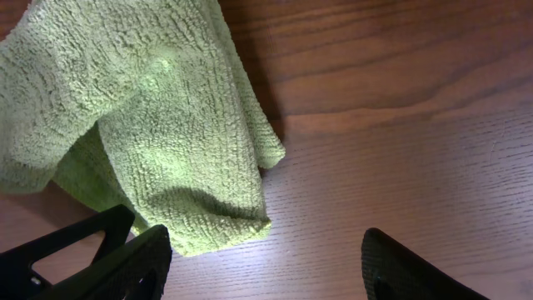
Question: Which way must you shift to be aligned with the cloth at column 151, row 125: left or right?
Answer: Hmm, left.

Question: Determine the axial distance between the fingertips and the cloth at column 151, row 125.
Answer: Roughly 2.4 inches.

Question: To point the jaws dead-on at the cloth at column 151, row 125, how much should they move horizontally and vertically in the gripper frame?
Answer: Move 2.4 inches to the left and 0.9 inches up.

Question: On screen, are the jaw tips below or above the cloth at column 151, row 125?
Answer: The jaw tips appear below the cloth at column 151, row 125 in the photo.

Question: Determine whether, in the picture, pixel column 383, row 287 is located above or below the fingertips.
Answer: In the picture, pixel column 383, row 287 is below the fingertips.

